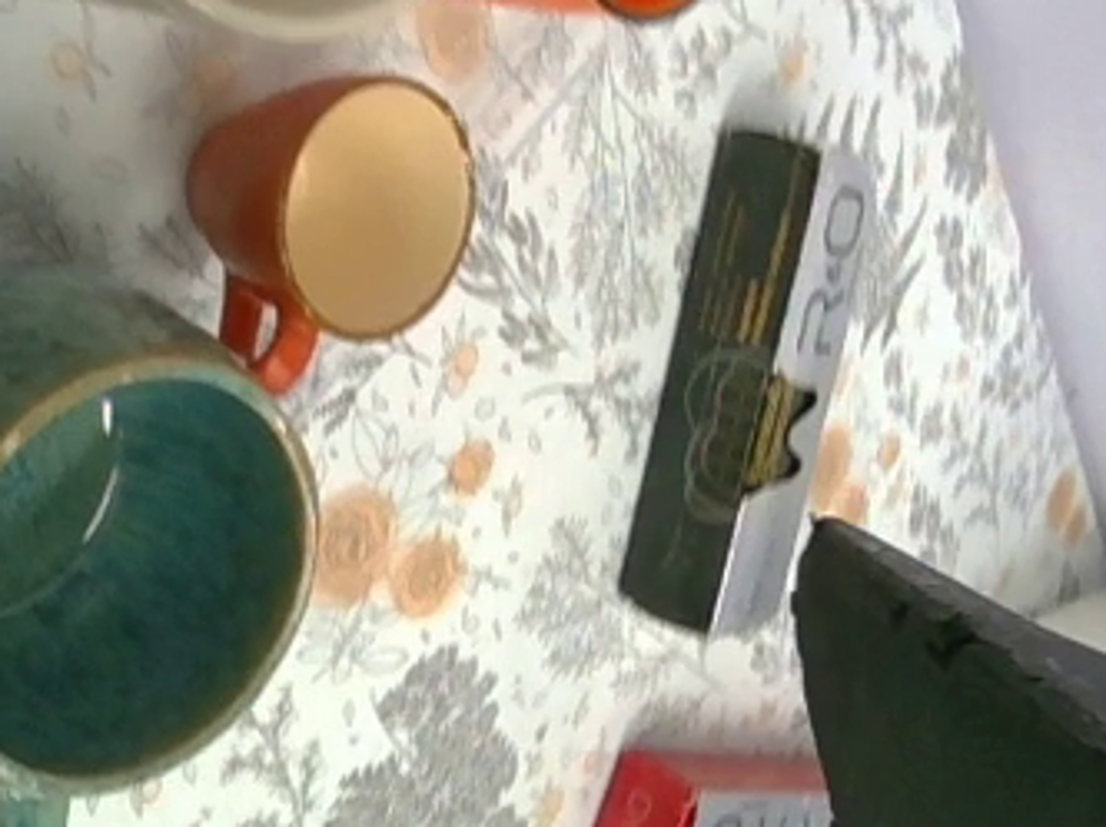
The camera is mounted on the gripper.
Consider two statements: the blue mug @ (111, 463) is to the right of the orange mug @ (333, 174), and the blue mug @ (111, 463) is to the left of the orange mug @ (333, 174). Which statement holds, the second claim or the first claim? Format: JSON Answer: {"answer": "the second claim"}
If each half of the frame held a separate inventory, which half's inventory, left or right, would contain the blue mug @ (111, 463)? Format: JSON Answer: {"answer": "left"}
